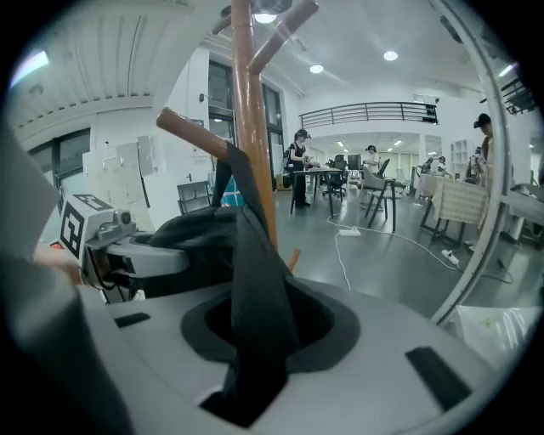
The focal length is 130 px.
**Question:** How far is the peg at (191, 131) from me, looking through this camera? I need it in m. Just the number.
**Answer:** 0.091

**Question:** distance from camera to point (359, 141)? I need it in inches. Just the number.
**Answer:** 159.6

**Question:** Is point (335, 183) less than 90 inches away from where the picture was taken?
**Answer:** No.

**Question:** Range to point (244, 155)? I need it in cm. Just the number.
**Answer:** 11.8

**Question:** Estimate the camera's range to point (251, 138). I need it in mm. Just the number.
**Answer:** 119

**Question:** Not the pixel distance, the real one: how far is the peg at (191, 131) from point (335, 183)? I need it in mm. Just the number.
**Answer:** 3620

